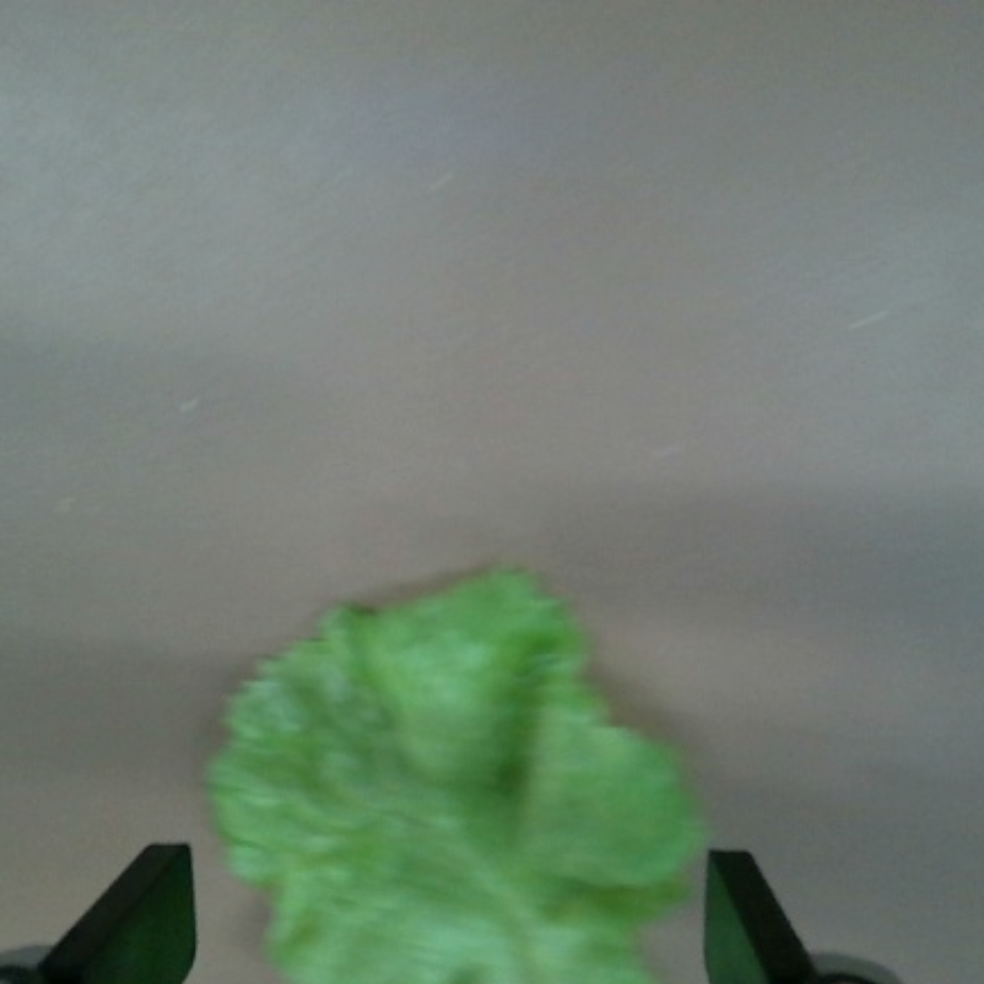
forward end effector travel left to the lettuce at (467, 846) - 0.05 m
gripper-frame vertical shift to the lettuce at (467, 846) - down by 0.02 m
